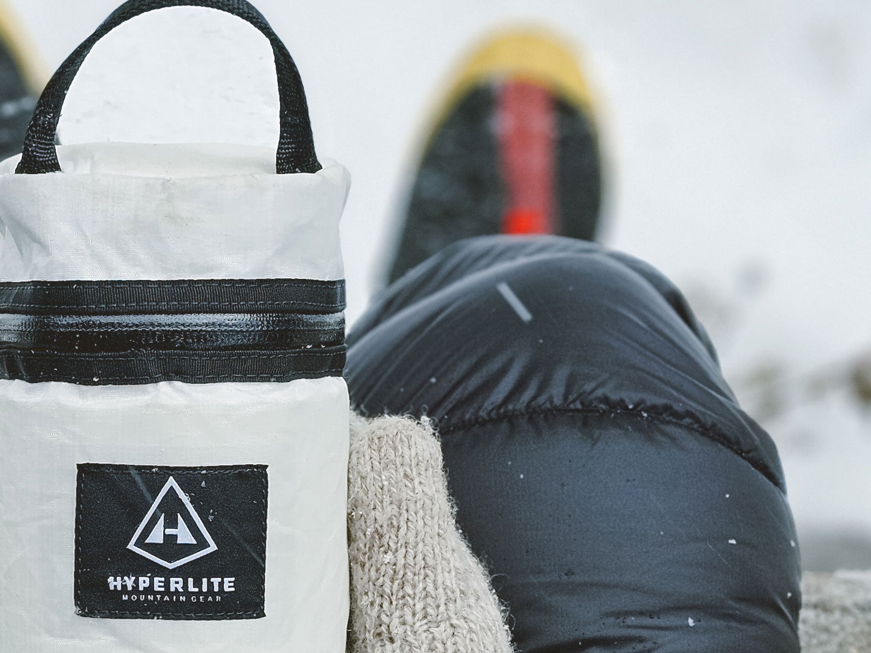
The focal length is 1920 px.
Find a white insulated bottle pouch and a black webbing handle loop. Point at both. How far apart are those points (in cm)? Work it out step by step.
White insulated bottle pouch: at (166, 530), depth ≈ 57.7 cm
Black webbing handle loop: at (156, 0), depth ≈ 59.8 cm
Gap in the image plane ≈ 16.6 cm
Depth gap = 59.8 − 57.7 = 2.1 cm
Distance = √(gap in the image plane² + depth gap²) = √(16.6² + 2.1²) = 16.7 cm
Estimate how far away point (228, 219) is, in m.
0.57
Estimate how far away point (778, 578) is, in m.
0.75
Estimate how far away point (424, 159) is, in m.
1.07
